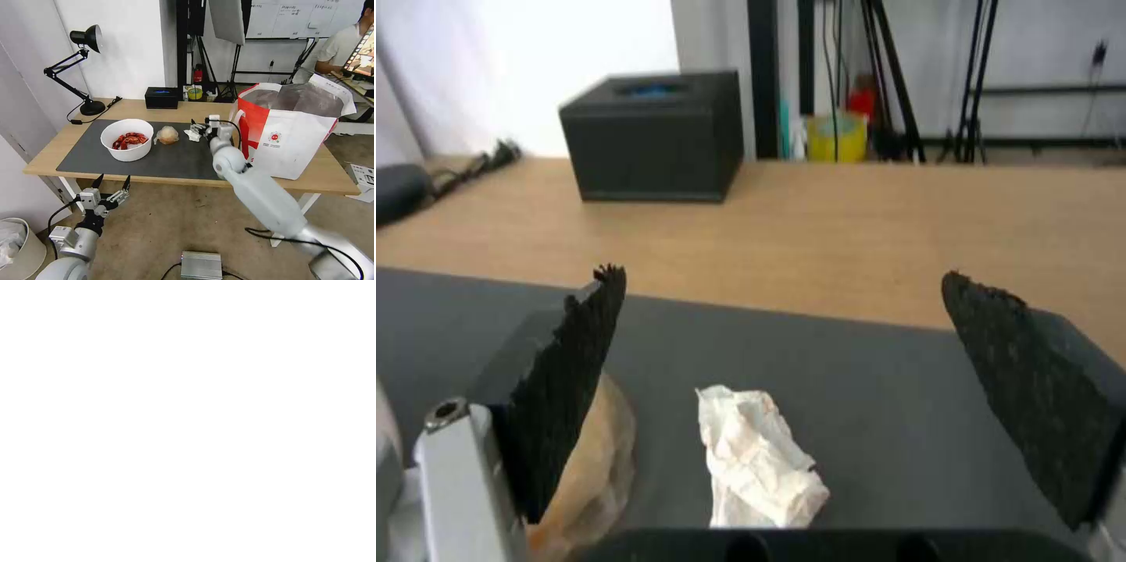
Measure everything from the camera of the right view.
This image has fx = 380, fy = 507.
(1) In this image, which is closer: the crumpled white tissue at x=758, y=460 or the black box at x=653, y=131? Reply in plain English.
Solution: Checking the crumpled white tissue at x=758, y=460 against the black box at x=653, y=131, the one with less depth is the crumpled white tissue.
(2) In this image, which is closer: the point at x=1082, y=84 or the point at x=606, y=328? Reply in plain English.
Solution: Checking the point at x=1082, y=84 against the point at x=606, y=328, the one with less depth is the point at x=606, y=328.
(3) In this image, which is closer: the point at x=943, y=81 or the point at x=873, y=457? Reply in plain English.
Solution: Checking the point at x=943, y=81 against the point at x=873, y=457, the one with less depth is the point at x=873, y=457.
